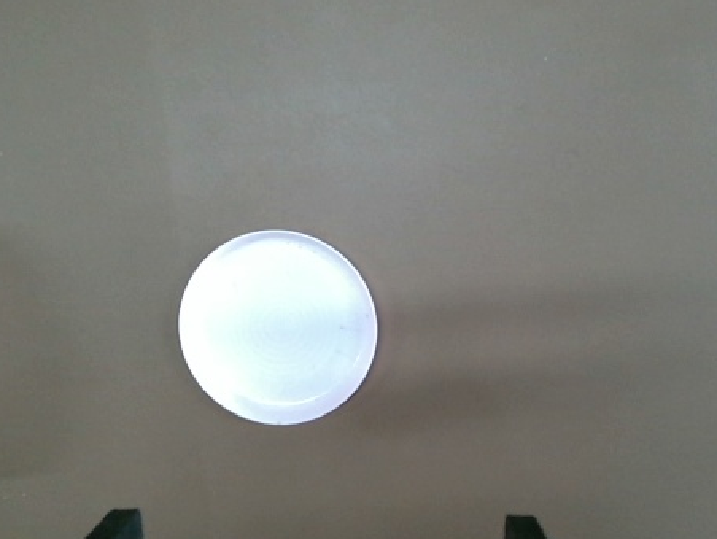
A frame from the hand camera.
point (77, 231) distance from viewpoint: 58.8 cm
straight-line distance point (596, 94) to point (649, 202): 10.9 cm
point (337, 186) depth: 57.1 cm
point (596, 530) camera range: 59.5 cm
point (649, 202) camera range: 56.0 cm
camera-to-point (477, 167) distance: 56.3 cm
